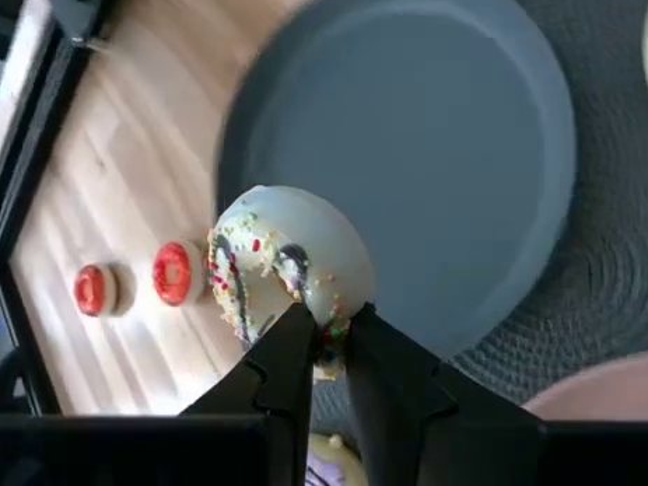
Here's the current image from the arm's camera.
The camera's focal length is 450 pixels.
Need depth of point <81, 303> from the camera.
415 mm.

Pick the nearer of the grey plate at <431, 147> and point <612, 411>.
Point <612, 411>.

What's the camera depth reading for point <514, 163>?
212 mm.

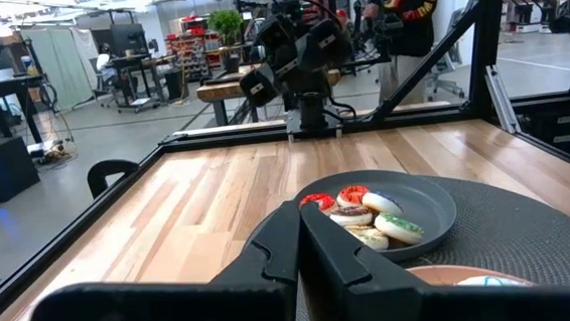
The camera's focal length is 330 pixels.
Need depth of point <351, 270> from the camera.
63 mm.

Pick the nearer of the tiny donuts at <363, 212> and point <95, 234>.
The tiny donuts at <363, 212>.

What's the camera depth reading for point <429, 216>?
405 mm.

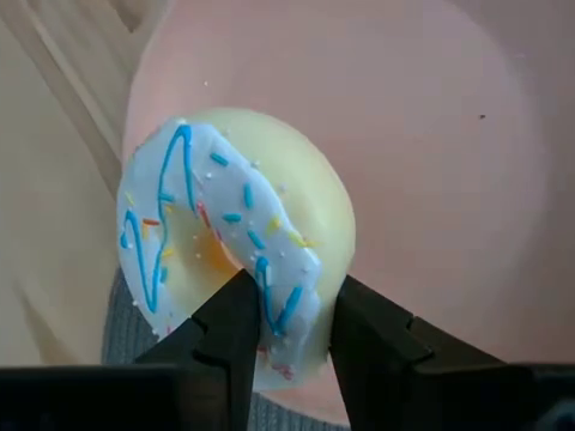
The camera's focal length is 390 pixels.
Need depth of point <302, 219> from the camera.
86 mm.

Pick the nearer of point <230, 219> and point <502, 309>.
Point <230, 219>.

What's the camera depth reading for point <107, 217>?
194 mm.

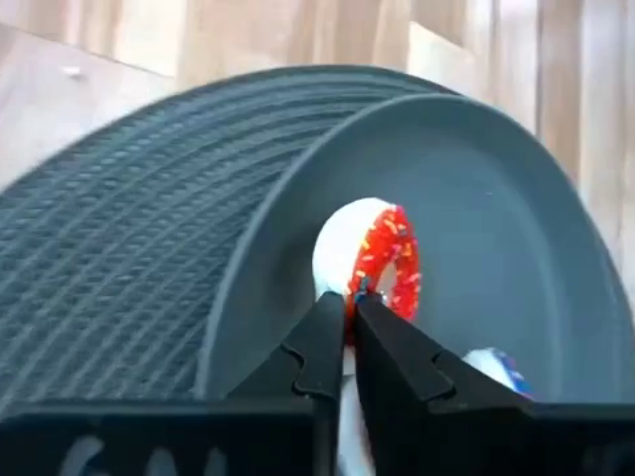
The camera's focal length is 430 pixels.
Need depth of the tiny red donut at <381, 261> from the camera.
112 mm.

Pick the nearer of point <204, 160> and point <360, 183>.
Point <204, 160>.

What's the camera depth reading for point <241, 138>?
128 mm.

